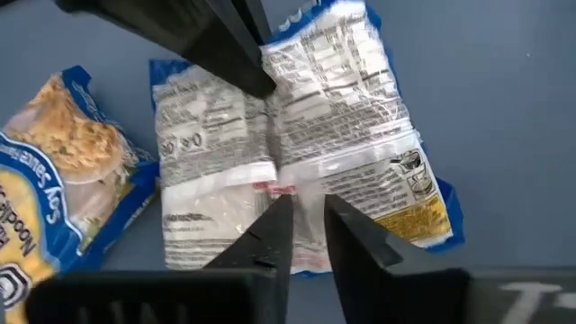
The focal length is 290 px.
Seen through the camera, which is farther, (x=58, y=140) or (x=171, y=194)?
(x=58, y=140)

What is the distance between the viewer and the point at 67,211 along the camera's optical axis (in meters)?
0.15

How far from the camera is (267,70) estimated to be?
0.12 m

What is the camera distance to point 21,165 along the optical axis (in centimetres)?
16.7

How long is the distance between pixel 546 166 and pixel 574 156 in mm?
13

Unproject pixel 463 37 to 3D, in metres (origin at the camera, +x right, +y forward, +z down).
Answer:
(0.103, 0.168, -0.072)

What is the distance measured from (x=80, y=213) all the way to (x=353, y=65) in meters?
0.15

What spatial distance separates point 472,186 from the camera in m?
0.14

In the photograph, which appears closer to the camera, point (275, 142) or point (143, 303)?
point (143, 303)

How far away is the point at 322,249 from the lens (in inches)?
4.50

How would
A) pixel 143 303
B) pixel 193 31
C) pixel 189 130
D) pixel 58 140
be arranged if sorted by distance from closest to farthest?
1. pixel 143 303
2. pixel 193 31
3. pixel 189 130
4. pixel 58 140

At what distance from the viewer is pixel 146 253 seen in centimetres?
16.4

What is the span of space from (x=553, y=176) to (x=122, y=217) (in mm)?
213

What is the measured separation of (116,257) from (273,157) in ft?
0.39

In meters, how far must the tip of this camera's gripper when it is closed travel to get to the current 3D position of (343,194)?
0.01

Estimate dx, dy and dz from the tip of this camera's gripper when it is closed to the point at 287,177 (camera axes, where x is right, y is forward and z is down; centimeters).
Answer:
(-1.0, 0.5, -1.2)

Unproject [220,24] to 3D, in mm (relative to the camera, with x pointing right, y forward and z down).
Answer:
(-23, 103, -48)

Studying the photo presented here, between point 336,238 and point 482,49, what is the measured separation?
0.15 m

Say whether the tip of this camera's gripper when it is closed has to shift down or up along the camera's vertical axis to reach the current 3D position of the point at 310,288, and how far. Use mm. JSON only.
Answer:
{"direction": "down", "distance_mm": 41}

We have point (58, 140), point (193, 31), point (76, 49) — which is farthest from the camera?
point (76, 49)

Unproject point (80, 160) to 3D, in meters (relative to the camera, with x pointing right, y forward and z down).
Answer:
(-0.111, 0.157, -0.001)

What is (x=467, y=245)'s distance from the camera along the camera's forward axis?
13.1 centimetres

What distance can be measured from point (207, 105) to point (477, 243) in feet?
0.44

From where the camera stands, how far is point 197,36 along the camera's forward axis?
0.353 feet

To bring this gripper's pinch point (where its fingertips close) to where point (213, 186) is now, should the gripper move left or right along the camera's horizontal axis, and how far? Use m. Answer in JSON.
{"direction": "left", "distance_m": 0.040}

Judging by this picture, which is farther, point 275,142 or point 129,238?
point 129,238

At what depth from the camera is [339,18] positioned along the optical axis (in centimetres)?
11.4
